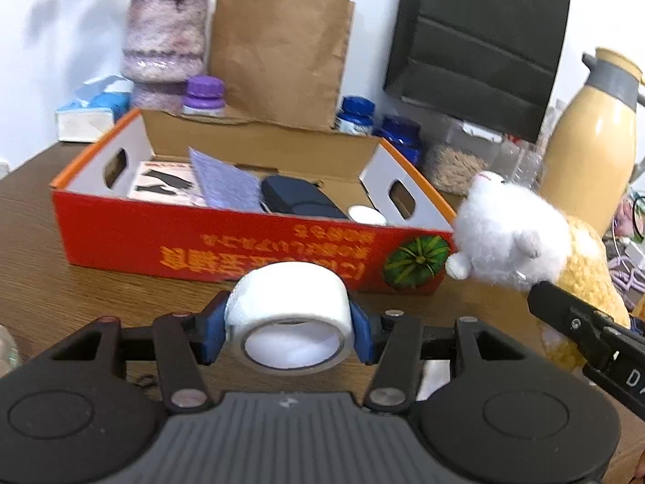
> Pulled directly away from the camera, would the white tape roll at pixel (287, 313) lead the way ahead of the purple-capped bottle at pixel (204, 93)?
no
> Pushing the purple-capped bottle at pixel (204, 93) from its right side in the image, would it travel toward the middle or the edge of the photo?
the edge
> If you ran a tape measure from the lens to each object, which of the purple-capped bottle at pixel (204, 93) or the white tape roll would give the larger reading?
the purple-capped bottle
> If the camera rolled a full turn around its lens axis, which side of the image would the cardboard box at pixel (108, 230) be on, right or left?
left
